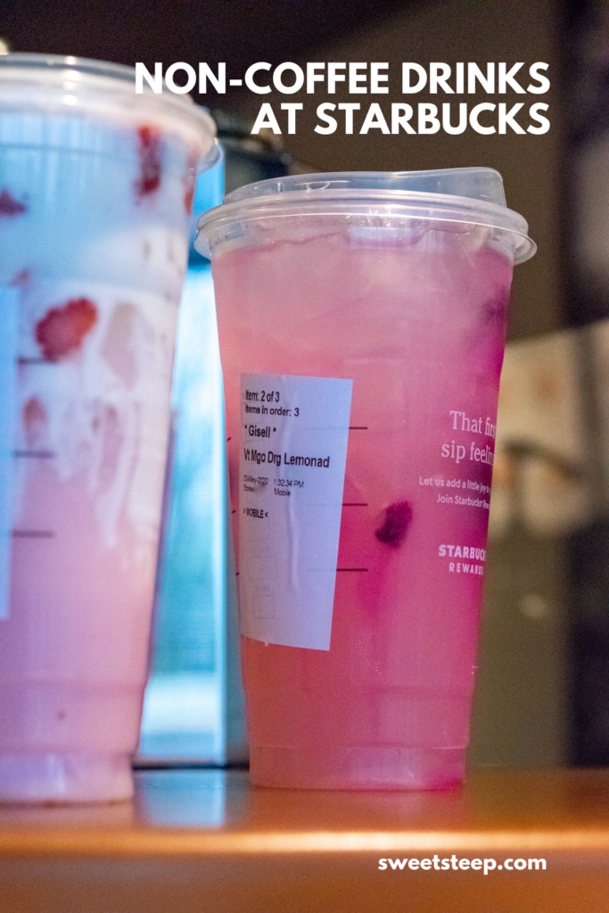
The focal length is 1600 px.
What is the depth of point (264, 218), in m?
0.483
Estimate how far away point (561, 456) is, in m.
0.582
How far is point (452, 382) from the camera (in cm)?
47.4
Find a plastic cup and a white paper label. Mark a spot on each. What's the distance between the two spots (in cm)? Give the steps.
Plastic cup: pixel (407, 483), depth: about 46.6 cm
White paper label: pixel (292, 505), depth: about 46.5 cm
Offset in the image plane: about 3.4 cm
Depth offset = 46.6 - 46.5 = 0.1 cm
Distance = sqrt(offset in the image plane^2 + depth offset^2) = sqrt(3.4^2 + 0.1^2) = 3.4 cm
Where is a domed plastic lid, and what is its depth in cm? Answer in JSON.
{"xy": [376, 201], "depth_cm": 47.2}
